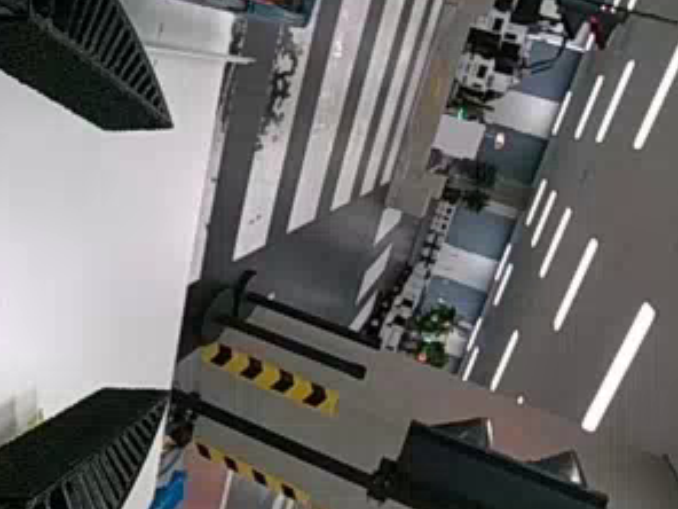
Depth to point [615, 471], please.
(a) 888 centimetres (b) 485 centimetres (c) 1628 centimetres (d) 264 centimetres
d
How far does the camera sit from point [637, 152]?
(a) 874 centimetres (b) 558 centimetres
b
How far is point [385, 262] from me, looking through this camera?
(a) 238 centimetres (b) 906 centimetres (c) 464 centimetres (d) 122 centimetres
b
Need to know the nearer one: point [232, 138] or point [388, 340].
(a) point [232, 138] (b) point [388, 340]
a
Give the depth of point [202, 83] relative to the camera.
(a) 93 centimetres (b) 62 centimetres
b
